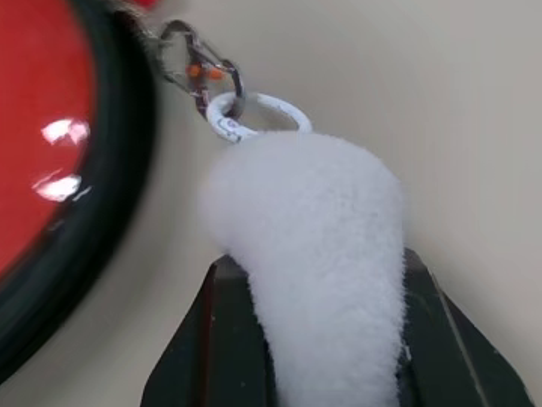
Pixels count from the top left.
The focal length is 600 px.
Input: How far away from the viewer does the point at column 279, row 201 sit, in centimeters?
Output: 7.9 centimeters.
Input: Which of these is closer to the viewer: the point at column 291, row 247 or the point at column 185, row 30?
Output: The point at column 291, row 247.
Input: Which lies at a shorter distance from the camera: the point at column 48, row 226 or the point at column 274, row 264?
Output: The point at column 274, row 264.
